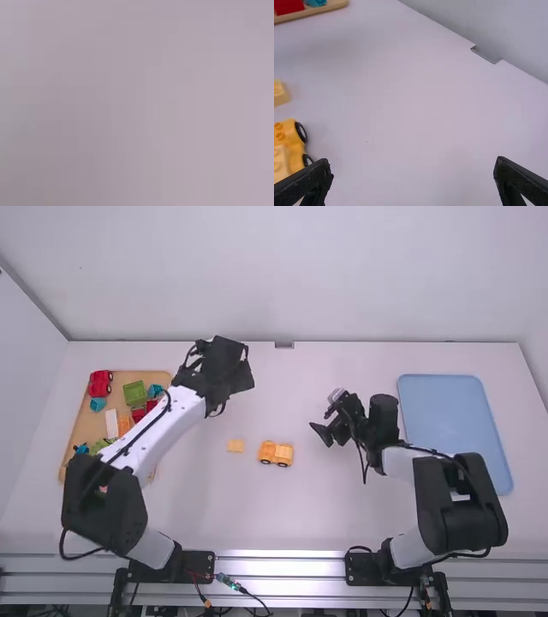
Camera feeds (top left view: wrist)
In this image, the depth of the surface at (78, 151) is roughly 11.4 inches.
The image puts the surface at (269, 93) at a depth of 12.6 inches.
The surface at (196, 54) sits 12.7 inches from the camera.
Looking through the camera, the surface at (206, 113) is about 12.1 inches away.
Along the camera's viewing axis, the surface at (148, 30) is 12.8 inches out.
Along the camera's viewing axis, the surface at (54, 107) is 11.7 inches out.
